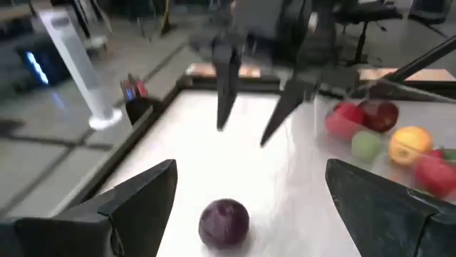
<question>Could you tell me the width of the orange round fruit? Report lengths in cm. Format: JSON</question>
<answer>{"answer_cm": 5.1}</answer>
